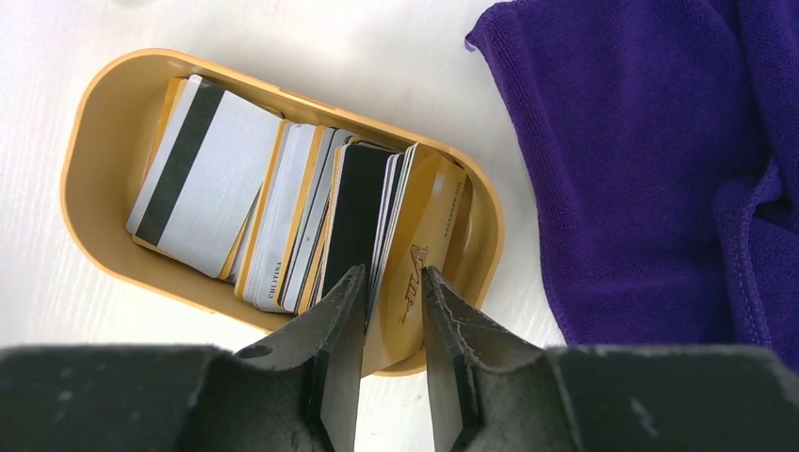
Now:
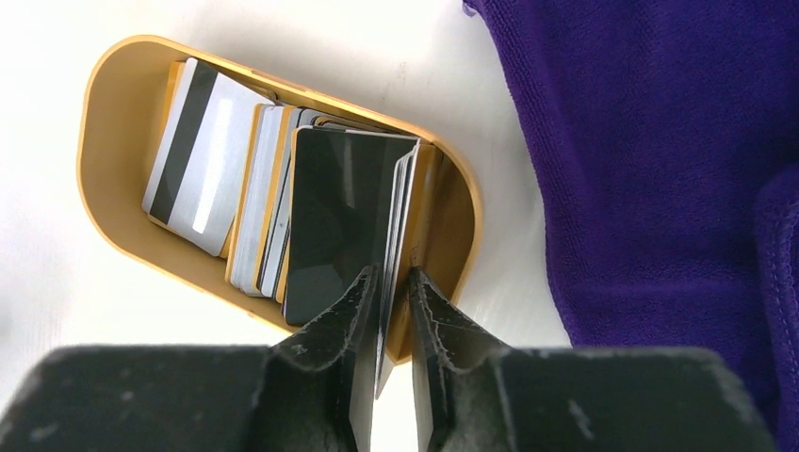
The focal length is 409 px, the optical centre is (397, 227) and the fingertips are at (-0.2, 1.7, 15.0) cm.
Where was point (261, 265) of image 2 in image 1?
[284, 278]
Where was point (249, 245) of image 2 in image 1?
[266, 258]
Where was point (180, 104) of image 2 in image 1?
[179, 121]
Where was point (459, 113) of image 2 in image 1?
[464, 136]
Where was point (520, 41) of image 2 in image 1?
[523, 74]
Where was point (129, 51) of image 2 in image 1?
[131, 65]
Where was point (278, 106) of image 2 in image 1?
[304, 124]
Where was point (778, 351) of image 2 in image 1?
[740, 325]
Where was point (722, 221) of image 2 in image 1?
[680, 226]
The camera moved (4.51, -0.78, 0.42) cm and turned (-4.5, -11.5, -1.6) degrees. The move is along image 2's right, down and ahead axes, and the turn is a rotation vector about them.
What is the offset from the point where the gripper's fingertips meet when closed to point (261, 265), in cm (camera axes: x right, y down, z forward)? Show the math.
Same point in image 1: (284, 278)
Lens distortion: small
Without the rotation = (284, 278) rotated by (4.5, 11.5, 1.6) degrees = (368, 242)
Parallax in x = 368 - 261 = 107 px
Pixels from centre = 368 - 397 = -29 px
Depth = (focal length · move right - pixels from centre · move ahead) / parallax = (409 · 4.51 - (-29) · 0.42) / 107 = (1844.59 - (-12.18)) / 107 = 1856.77 / 107 = 17.4 cm
Right of the camera = (x - centre x) · depth / focal length = (261 - 397) · 17.4 / 409 = -5.8 cm
Down from the camera = (y - centre y) · depth / focal length = (265 - 227) · 17.4 / 409 = 1.6 cm
From the fingertips = (right, down, depth) - fingertips = (-5.8, 1.6, 17.4) - (-0.2, 1.7, 15.0) = (-5.6, -0.1, 2.4) cm
If I closed now, would that point be between the fingertips? no
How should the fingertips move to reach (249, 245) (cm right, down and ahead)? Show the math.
Same point in image 1: (266, 258)
Lens distortion: small
Without the rotation = (266, 258) rotated by (4.5, 11.5, 1.6) degrees = (352, 223)
Parallax in x = 352 - 249 = 103 px
Pixels from centre = 352 - 397 = -45 px
Depth = (focal length · move right - pixels from centre · move ahead) / parallax = (409 · 4.51 - (-45) · 0.42) / 103 = (1844.59 - (-18.9)) / 103 = 1863.49 / 103 = 18.1 cm
Right of the camera = (x - centre x) · depth / focal length = (249 - 397) · 18.1 / 409 = -6.5 cm
Down from the camera = (y - centre y) · depth / focal length = (245 - 227) · 18.1 / 409 = 0.8 cm
From the fingertips = (right, down, depth) - fingertips = (-6.5, 0.8, 18.1) - (-0.2, 1.7, 15.0) = (-6.3, -0.9, 3.1) cm
If I closed now, would that point be between the fingertips? no
